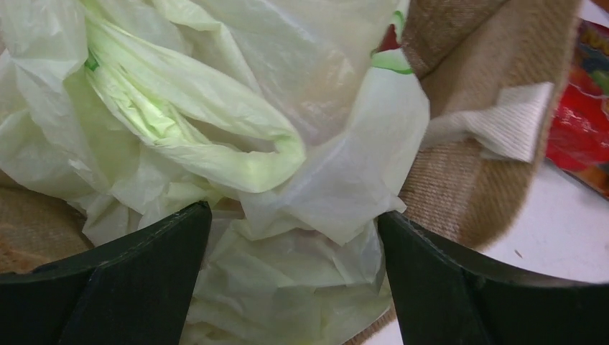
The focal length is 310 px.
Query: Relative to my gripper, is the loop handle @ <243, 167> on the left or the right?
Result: left
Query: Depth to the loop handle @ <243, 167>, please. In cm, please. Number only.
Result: 11.6
